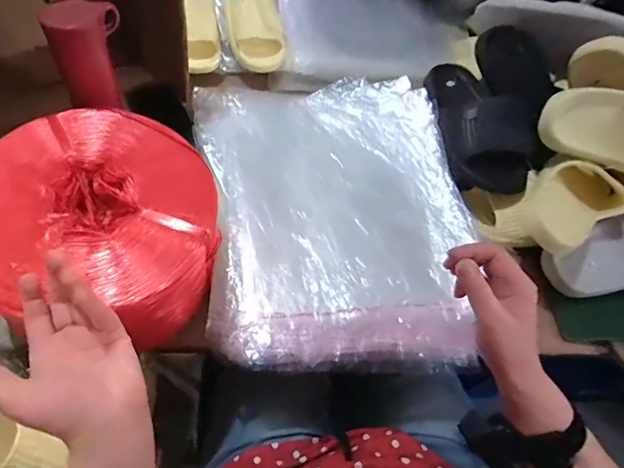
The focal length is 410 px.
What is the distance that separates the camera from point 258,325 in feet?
1.51

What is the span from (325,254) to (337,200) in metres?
0.09

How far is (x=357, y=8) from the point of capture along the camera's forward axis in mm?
1088

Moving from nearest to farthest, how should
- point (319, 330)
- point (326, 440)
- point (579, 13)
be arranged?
point (319, 330) → point (326, 440) → point (579, 13)

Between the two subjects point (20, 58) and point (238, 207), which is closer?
point (238, 207)

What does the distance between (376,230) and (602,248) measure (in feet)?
1.10

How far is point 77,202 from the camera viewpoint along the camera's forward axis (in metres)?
0.45

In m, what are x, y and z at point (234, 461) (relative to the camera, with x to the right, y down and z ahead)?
(-0.099, 0.290, 0.512)

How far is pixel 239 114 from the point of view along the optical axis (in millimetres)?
625

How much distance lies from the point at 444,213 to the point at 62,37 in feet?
1.80

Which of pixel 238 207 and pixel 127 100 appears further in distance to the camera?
pixel 127 100

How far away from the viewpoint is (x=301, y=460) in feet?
1.64

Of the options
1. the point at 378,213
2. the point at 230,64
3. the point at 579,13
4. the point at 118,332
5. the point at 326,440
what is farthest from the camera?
the point at 230,64

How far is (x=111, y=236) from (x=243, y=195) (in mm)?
190

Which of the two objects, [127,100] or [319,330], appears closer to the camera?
[319,330]

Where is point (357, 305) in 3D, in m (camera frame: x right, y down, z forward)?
(0.053, 0.084, 0.492)

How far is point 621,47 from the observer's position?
0.60 metres

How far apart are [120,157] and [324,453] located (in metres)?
0.43

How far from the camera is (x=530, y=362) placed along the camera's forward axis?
402 millimetres

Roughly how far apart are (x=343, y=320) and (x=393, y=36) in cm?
82.7

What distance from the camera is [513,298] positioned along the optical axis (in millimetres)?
404

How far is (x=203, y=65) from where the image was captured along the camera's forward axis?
772 millimetres

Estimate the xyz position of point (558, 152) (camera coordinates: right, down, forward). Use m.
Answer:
(0.355, -0.118, 0.631)
